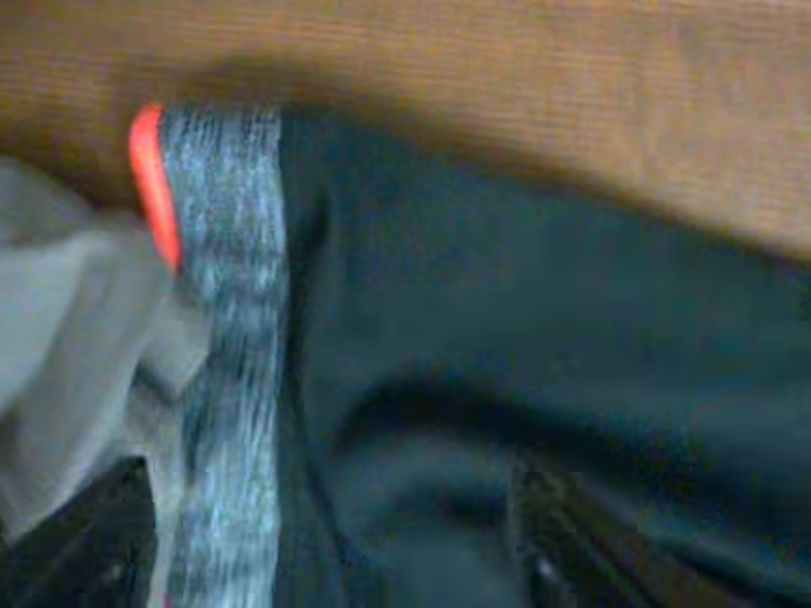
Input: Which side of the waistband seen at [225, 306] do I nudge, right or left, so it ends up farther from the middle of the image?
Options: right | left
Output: right
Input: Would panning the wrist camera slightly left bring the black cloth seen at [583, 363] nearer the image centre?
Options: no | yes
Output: no
